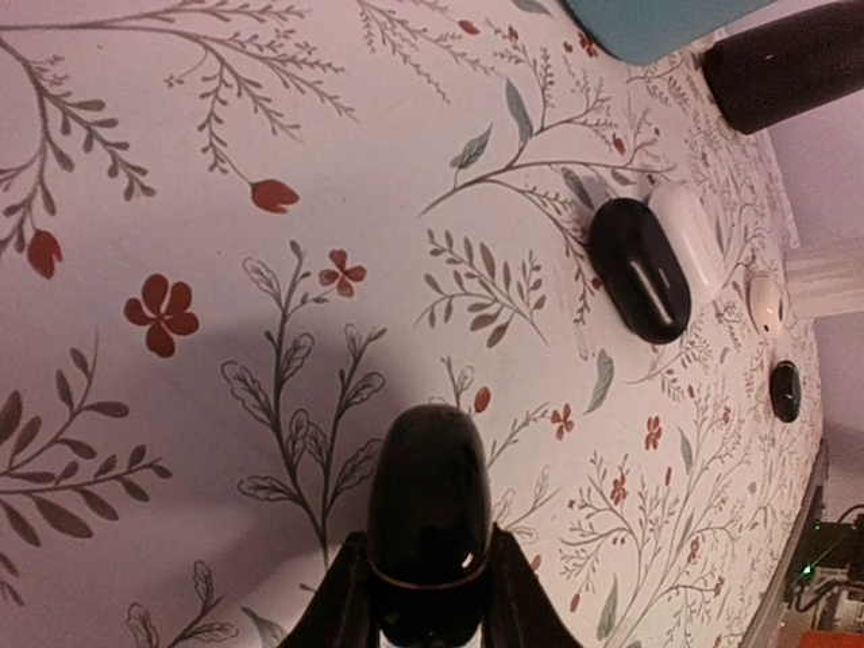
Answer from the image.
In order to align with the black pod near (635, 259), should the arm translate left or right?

right

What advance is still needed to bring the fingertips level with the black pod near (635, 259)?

93 mm

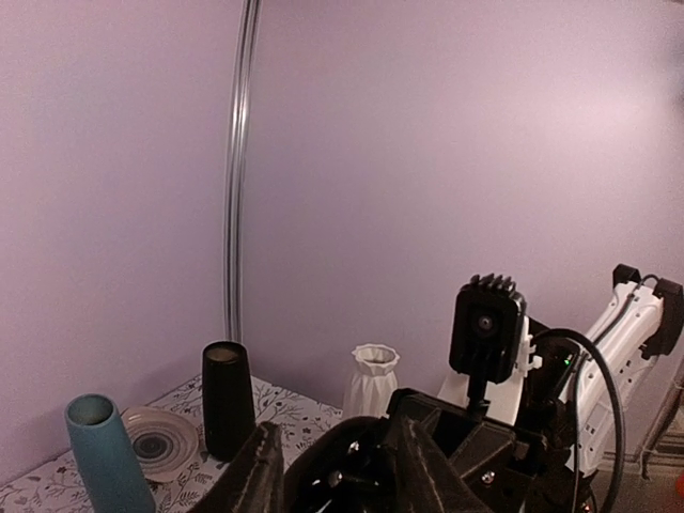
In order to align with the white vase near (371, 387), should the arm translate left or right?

right

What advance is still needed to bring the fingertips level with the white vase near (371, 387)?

314 mm

